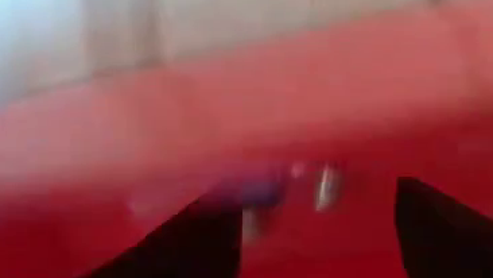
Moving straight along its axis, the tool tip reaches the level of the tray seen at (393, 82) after 33 mm.
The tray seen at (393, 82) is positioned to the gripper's right.
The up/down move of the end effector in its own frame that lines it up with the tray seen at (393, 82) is 20 mm up.
